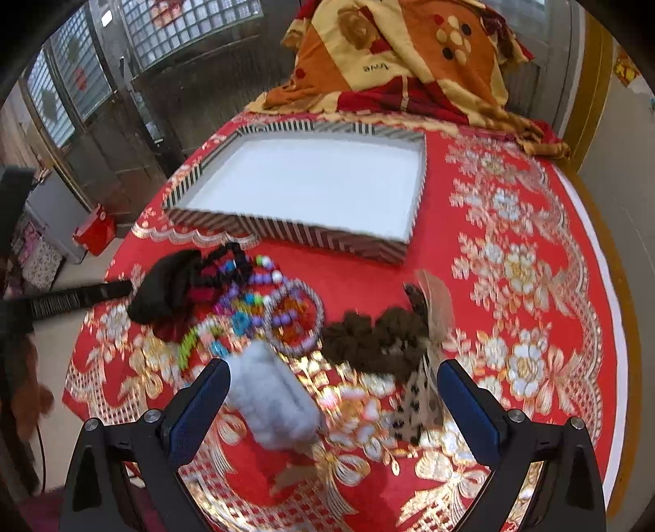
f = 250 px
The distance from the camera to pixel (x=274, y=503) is 5.7 in.
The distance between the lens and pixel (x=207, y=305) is 9.4 in.
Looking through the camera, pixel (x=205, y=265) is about 9.6 in away.
